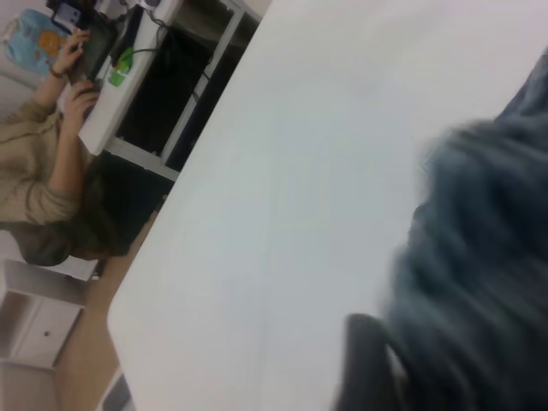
Q: What is the true 3D distance from the spot at 316,288 to the spot at 99,143?
(a) 519 cm
(b) 240 cm
(c) 111 cm
A: (c)
Q: What is the true 3D distance from the spot at 193,283 to the spot at 70,201?
(a) 60 cm
(b) 114 cm
A: (b)
Q: What is the true 3D distance from the spot at 408,161 to the spot at 211,146?
(a) 16 cm
(b) 28 cm
(c) 9 cm
A: (b)
